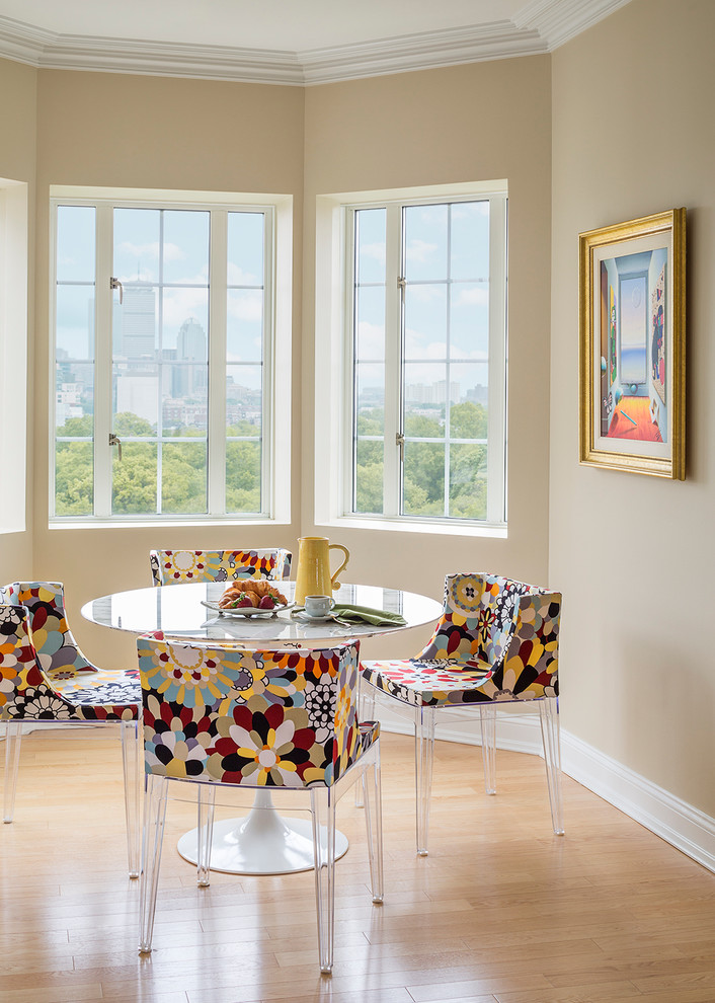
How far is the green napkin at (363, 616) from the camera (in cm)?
301.4
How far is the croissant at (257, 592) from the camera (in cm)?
303.1
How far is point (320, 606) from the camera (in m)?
2.97
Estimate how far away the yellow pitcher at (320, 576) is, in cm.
310.2
